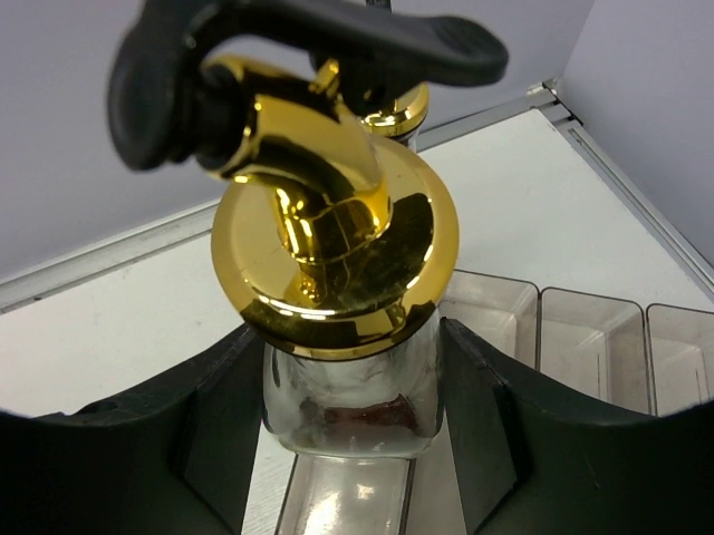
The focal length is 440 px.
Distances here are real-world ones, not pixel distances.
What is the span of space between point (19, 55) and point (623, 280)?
19.96 inches

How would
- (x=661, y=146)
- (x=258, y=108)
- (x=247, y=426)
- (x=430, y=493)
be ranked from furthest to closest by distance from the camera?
(x=661, y=146)
(x=430, y=493)
(x=247, y=426)
(x=258, y=108)

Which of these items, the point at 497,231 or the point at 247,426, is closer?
the point at 247,426

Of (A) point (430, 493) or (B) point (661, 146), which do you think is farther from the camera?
(B) point (661, 146)

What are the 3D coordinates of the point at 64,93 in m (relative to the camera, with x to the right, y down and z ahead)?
(-0.208, -0.124, 0.312)

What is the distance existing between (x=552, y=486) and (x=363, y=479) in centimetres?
31.4

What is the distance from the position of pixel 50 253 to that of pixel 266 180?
1.572ft

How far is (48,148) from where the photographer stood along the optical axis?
0.344 metres

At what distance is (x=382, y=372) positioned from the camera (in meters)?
0.109

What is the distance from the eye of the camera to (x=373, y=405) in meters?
0.120

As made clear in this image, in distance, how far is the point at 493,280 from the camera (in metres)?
0.354

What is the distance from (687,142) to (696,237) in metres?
0.103

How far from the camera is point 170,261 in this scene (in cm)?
44.0

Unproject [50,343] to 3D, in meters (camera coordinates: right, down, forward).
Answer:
(-0.282, 0.073, 0.406)

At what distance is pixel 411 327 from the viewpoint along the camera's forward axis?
0.284 ft

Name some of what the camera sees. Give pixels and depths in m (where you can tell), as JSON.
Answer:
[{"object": "gold pourer", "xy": [336, 239], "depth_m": 0.080}, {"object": "clear glass bottle", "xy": [347, 373]}]

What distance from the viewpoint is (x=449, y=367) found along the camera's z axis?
12.1 cm

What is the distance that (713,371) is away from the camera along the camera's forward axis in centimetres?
36.3
